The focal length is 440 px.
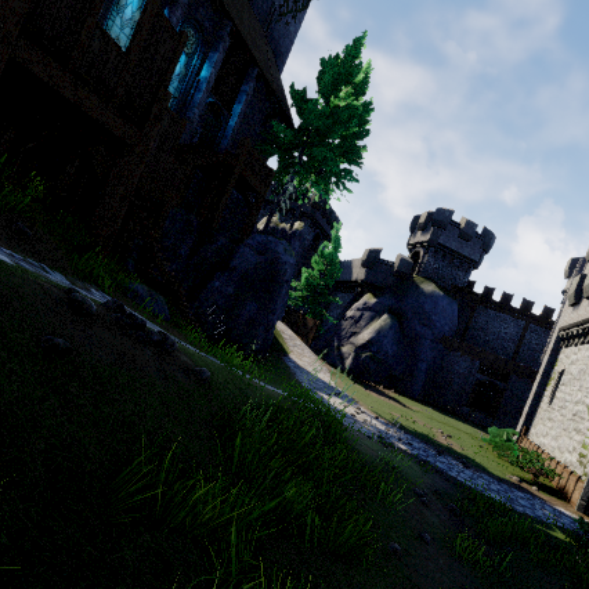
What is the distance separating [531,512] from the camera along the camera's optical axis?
12380mm

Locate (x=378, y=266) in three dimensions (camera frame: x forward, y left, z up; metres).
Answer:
(42.30, -8.14, 2.66)

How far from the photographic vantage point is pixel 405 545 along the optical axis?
612 cm

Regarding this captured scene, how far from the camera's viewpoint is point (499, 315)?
42.3 m

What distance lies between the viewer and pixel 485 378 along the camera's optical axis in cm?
3537

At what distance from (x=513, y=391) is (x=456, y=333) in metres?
9.74

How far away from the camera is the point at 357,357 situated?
35.7 metres

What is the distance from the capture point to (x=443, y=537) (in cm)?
744

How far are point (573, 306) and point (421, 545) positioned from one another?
24.8 meters

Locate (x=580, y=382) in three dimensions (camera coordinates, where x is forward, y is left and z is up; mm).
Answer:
(20921, -14453, -4440)

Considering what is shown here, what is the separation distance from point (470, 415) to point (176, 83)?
29971 mm

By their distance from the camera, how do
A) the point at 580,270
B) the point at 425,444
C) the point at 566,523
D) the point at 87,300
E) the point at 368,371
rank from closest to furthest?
the point at 87,300
the point at 566,523
the point at 425,444
the point at 368,371
the point at 580,270

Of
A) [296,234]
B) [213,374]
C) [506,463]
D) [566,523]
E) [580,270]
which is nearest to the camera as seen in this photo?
[213,374]

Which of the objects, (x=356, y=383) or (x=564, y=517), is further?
(x=356, y=383)

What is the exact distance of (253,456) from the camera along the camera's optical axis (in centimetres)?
463

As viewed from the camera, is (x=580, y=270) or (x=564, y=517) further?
(x=580, y=270)

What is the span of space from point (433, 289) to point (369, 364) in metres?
9.86

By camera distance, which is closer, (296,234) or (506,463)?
(506,463)

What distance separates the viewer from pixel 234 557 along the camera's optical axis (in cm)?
317

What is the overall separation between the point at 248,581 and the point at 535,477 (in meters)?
19.1

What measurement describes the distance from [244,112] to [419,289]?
22801 millimetres

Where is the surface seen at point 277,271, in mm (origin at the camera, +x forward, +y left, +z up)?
(22911, 815, 1114)

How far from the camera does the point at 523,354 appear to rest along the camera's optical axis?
4099 cm
